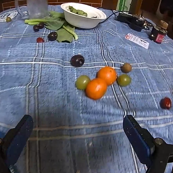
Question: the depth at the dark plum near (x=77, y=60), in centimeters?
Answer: About 23.2 cm

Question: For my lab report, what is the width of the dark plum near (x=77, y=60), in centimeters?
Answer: About 2.9 cm

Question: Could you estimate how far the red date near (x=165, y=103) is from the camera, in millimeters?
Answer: About 184 mm

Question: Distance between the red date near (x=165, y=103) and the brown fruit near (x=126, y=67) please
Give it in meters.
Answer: About 0.112 m

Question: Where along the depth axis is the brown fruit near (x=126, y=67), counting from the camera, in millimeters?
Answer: About 238 mm

